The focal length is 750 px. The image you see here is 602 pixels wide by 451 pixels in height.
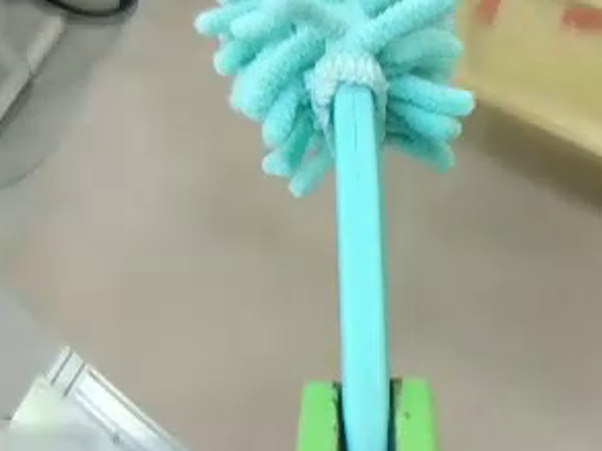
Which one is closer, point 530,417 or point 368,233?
point 368,233

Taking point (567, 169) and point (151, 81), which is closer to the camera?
point (567, 169)

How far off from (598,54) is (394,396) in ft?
1.56

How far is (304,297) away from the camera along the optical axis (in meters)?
0.76

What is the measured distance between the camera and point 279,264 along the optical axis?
78.3 centimetres

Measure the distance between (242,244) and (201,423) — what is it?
0.20m

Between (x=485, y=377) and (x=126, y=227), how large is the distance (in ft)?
1.54

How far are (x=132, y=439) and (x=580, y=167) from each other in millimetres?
588

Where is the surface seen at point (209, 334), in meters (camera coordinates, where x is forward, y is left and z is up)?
(0.795, 0.098, -0.117)

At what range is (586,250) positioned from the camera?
641mm

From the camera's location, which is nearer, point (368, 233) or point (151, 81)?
point (368, 233)

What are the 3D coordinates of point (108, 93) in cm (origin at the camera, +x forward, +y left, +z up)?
(99.5, 26.3, 18.0)

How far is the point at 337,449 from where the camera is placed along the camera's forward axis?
0.418 ft

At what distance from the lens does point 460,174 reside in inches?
28.45

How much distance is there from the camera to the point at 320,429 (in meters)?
0.13

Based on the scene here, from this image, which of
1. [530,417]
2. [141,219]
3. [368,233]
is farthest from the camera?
[141,219]

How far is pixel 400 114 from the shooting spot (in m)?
0.17

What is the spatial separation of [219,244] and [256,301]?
8.7 cm

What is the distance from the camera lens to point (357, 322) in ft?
0.47

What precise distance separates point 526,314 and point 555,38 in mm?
246

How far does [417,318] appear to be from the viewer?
0.70 meters

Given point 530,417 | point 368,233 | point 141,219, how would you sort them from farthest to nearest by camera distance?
1. point 141,219
2. point 530,417
3. point 368,233

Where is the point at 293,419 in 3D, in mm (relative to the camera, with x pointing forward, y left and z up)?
(718, 7, -189)
